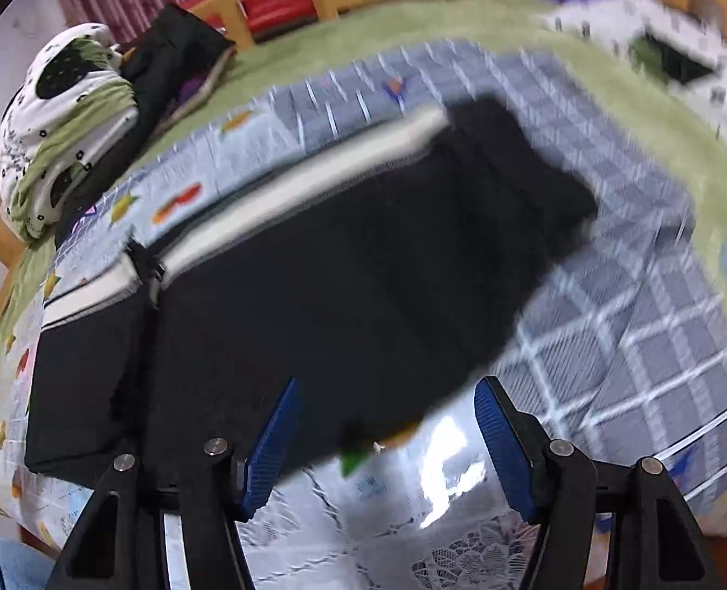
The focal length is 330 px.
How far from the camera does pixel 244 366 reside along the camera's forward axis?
0.673ft

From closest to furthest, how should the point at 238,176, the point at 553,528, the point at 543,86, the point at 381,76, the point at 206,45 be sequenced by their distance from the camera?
the point at 553,528 < the point at 543,86 < the point at 238,176 < the point at 381,76 < the point at 206,45

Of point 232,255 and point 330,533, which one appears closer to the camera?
point 330,533

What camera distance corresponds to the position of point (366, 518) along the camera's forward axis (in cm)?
14.7

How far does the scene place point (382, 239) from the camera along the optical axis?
222 millimetres

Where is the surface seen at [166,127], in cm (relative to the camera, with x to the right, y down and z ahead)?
(-48.4, -40.3, 62.8)

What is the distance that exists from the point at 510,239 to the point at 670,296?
0.131 metres

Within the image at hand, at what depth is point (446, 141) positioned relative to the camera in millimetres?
220

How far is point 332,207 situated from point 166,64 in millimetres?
708

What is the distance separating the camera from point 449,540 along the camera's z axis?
0.129 metres

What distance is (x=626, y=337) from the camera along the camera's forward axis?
0.506ft

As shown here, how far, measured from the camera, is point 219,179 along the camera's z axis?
0.374 metres

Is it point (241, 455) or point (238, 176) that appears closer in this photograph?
point (241, 455)

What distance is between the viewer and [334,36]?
2.108 ft

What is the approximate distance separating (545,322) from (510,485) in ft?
0.417

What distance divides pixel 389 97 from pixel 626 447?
1.359 ft

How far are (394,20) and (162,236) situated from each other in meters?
0.769

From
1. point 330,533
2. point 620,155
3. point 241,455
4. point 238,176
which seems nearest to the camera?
point 241,455

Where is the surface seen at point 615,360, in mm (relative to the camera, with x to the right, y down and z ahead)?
(146, 39, 150)

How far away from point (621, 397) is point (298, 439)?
0.611 ft

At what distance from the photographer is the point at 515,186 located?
17.7 centimetres

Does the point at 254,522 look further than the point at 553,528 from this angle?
Yes

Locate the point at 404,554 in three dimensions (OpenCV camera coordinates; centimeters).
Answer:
(1.9, 13.3, 13.1)
